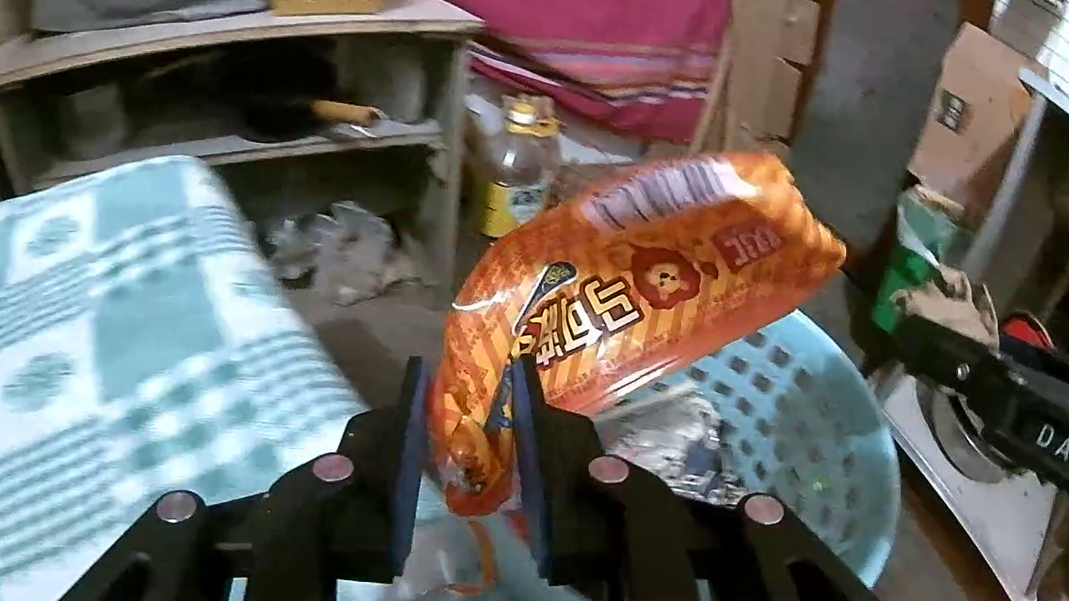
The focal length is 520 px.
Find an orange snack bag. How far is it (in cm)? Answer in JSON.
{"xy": [669, 259], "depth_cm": 12.2}
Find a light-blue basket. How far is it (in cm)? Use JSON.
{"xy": [803, 424], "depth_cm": 26.8}
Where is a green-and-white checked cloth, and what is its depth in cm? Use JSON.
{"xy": [69, 353], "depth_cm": 22.2}
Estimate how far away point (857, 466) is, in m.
0.209
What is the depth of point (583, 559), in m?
0.061
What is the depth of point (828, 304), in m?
1.150
